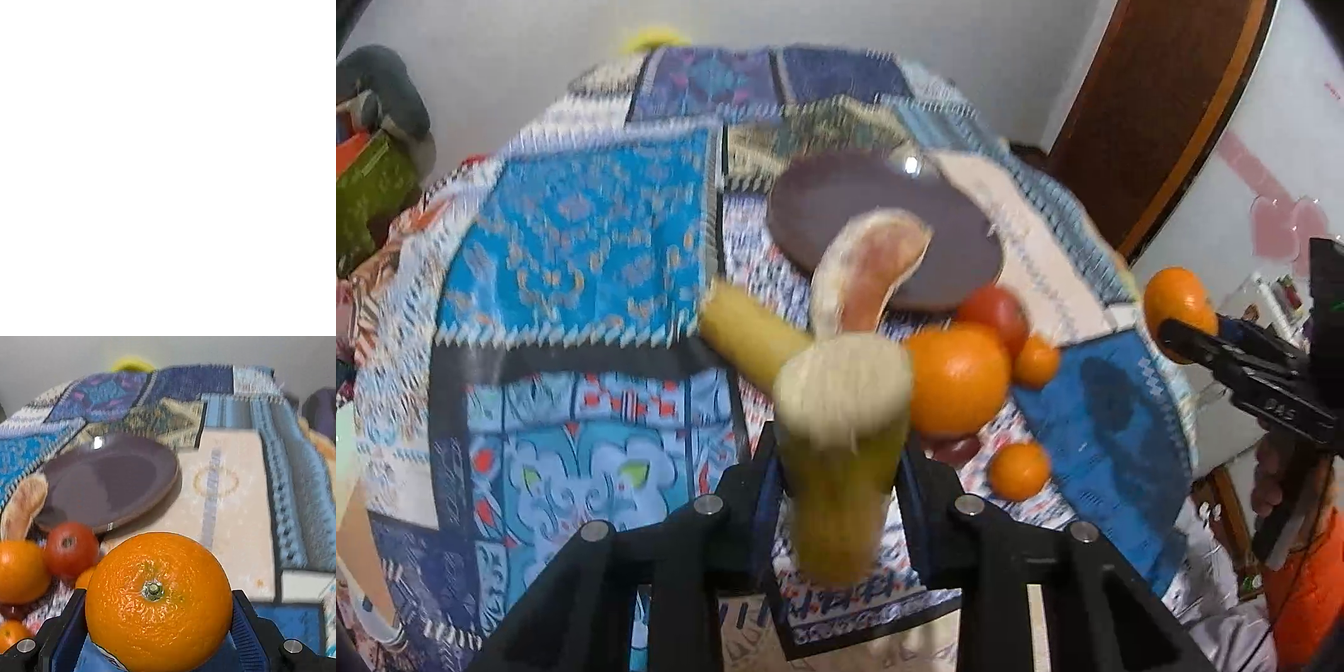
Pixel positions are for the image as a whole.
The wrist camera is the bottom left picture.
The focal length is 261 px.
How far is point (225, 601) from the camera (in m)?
0.10
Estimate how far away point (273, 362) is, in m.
1.07
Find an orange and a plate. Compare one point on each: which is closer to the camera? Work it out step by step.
Orange: at (158, 604), depth ≈ 9.0 cm
Plate: at (118, 472), depth ≈ 32.5 cm
Depths: 9.0 < 32.5
Closer to the camera: orange
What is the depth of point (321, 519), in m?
0.24
